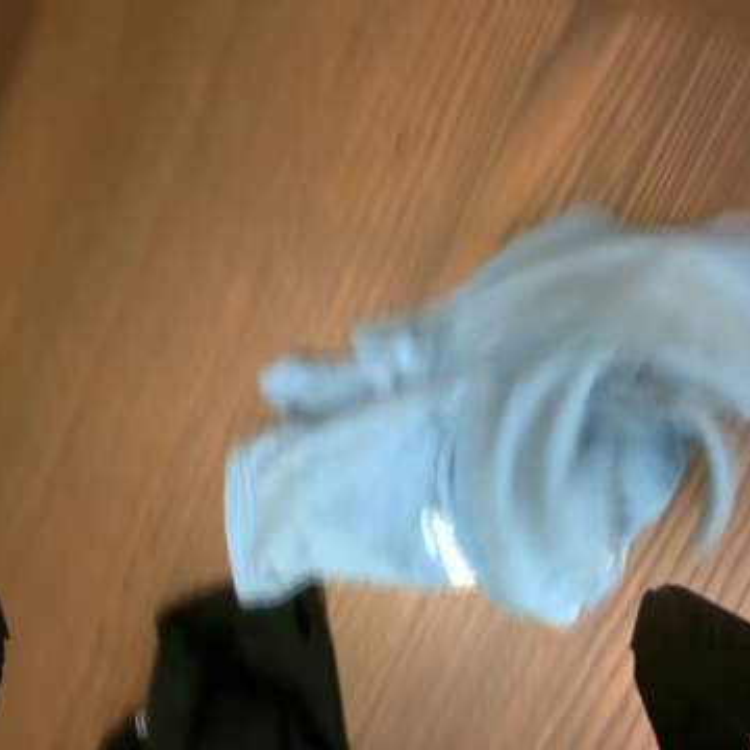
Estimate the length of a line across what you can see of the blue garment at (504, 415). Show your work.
True size ≈ 18.2 cm
Edge pixels: (445, 300), (599, 598)
Size in pixels = √((599 − 445)² + (598 − 300)²) = 335 px
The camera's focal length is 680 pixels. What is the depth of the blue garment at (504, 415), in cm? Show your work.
Distance = focal length × true size / size in pixels = 680 × 18.2 / 335 = 36.9 cm
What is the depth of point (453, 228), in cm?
40.7
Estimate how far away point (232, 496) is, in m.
0.412
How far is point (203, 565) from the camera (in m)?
0.460
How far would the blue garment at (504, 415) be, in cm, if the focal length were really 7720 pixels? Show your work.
Distance = focal length × true size / size in pixels = 7720 × 18.2 / 335 = 419.4 cm
